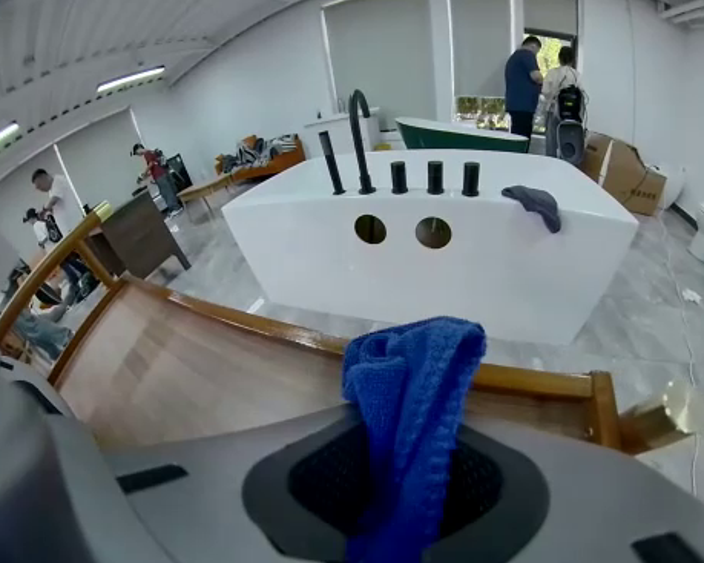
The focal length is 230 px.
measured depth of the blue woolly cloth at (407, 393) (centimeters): 7.6
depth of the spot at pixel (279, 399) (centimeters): 13.7
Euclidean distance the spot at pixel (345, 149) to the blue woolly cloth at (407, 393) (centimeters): 364.1
